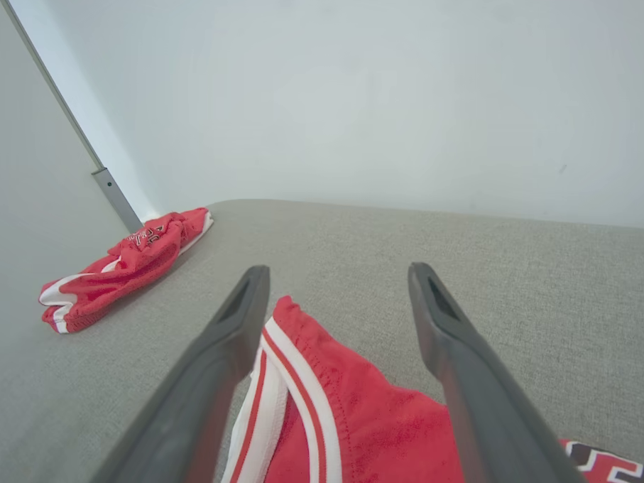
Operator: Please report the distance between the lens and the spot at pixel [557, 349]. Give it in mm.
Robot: 205 mm
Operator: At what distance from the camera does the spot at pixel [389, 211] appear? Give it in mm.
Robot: 445 mm
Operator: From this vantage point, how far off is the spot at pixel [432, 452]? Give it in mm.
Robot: 150 mm
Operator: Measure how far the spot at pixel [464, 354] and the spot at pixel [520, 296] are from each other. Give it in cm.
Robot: 21.4 cm
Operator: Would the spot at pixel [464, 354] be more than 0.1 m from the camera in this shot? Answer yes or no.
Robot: no
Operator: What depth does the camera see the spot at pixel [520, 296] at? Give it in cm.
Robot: 25.1 cm
